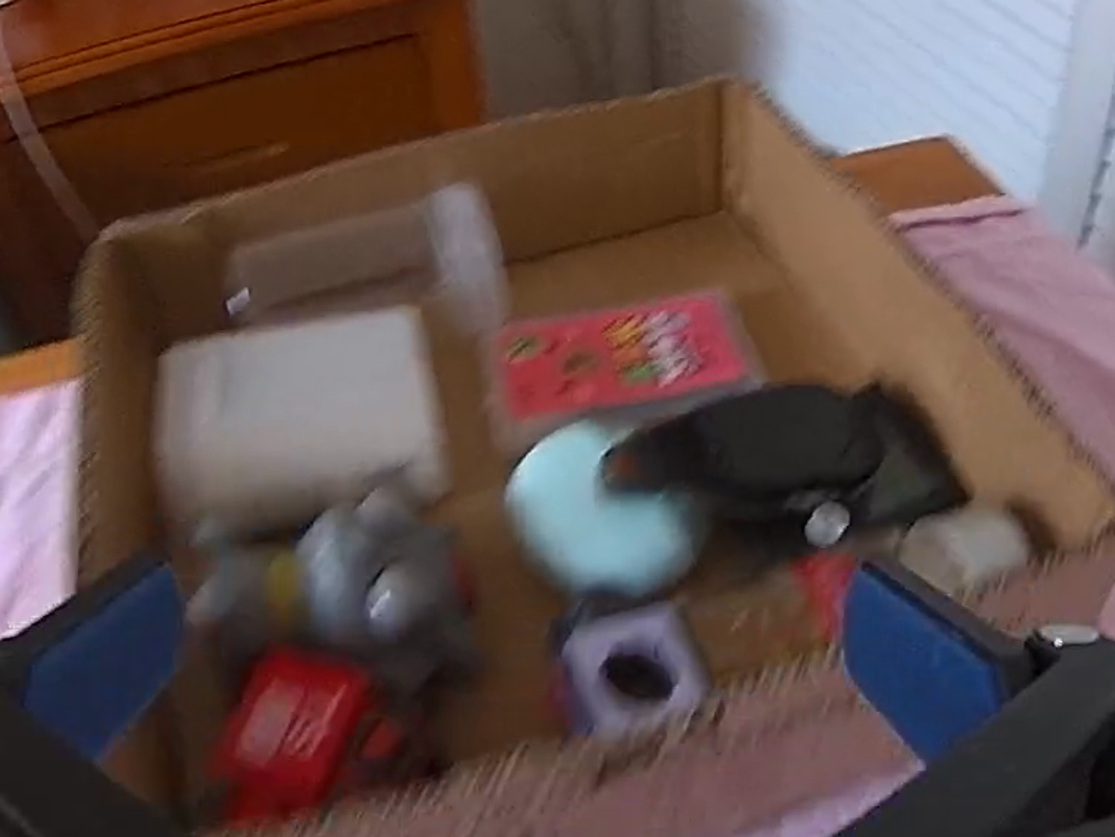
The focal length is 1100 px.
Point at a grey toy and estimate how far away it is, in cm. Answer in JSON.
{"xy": [374, 587], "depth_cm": 26.5}
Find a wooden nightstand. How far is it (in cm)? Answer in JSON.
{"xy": [243, 55], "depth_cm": 87.5}
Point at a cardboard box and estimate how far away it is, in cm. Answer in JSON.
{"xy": [685, 189], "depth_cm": 43.7}
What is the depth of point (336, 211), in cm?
38.7
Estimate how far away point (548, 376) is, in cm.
36.3
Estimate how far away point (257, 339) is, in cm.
34.2
